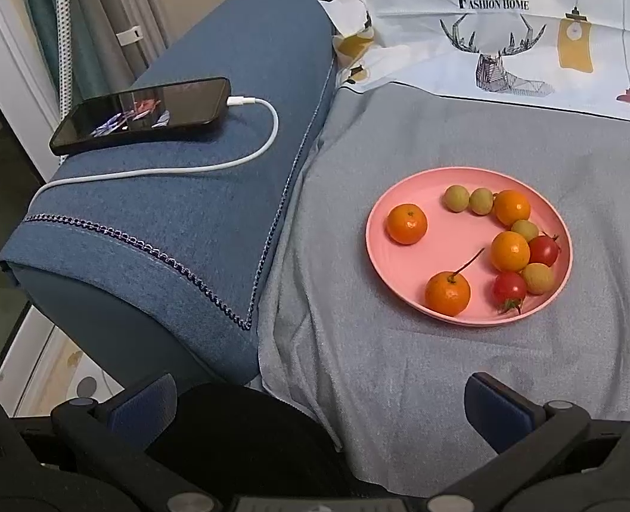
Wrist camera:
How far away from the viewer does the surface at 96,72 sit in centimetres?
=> 77.2
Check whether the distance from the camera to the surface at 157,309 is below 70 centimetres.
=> Yes
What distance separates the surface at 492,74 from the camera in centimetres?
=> 61.9
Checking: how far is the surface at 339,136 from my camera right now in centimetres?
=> 54.4
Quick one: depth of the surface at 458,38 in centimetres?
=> 67.2
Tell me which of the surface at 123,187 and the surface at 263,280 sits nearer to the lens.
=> surface at 123,187
